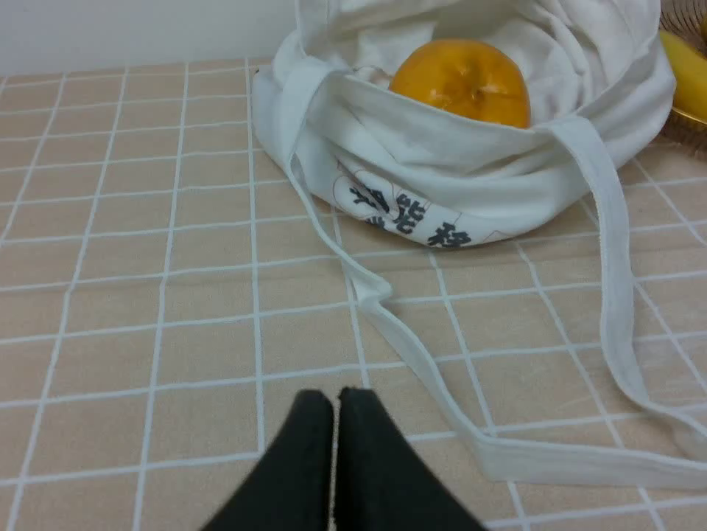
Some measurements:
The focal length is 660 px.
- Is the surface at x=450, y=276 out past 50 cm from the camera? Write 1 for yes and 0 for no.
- 0
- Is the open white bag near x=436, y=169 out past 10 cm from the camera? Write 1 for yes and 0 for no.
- 1
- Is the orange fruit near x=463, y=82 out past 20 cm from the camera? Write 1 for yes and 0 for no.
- 1
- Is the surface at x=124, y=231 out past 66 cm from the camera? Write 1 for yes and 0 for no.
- 0
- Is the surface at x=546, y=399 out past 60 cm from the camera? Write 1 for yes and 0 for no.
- 0
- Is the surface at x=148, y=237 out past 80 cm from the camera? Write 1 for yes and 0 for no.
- 0
